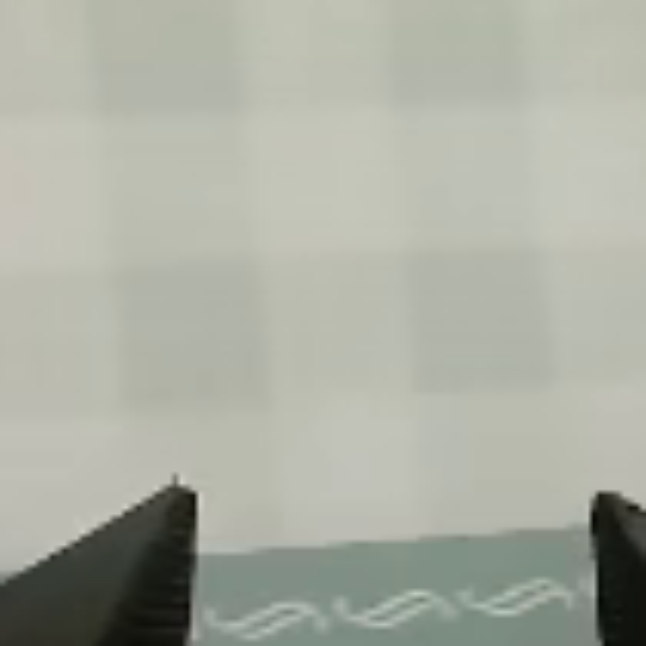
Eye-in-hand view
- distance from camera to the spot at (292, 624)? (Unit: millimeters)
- around 393 millimeters
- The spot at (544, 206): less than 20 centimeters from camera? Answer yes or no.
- no
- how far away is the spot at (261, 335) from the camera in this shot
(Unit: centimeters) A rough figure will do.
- around 39 centimeters
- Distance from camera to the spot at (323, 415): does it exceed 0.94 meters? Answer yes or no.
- no
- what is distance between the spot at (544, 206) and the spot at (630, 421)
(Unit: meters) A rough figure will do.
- around 0.06 meters
